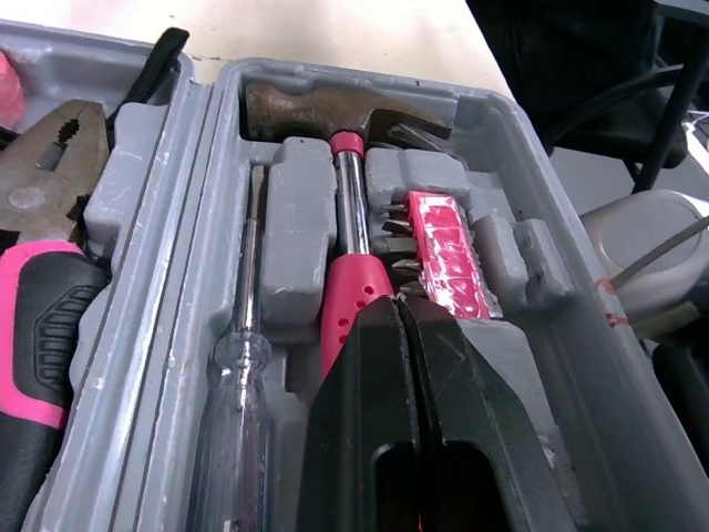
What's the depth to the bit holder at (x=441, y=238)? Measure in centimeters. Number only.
12.5
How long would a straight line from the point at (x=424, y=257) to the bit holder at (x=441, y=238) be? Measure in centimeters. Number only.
0.9
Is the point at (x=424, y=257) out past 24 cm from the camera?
No
